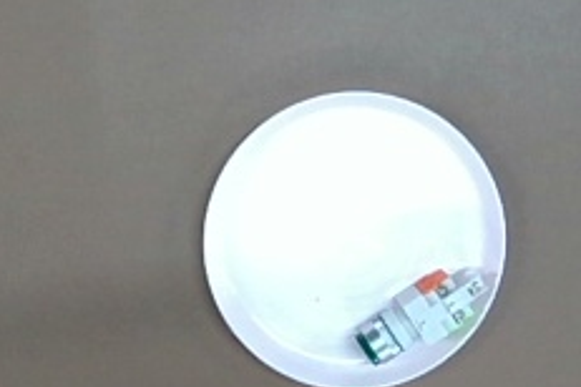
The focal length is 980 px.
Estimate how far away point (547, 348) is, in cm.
61.9
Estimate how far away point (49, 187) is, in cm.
61.7
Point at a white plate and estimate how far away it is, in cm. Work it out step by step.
Pixel: (355, 197)
Edge pixels: (204, 242), (504, 242)
Span in the image = 504 - 204 = 300 px
Actual span ≈ 18.5 cm
Distance = focal length * actual span / span in the image = 980 * 18.5 / 300 = 60.4 cm
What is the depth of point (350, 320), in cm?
61.6
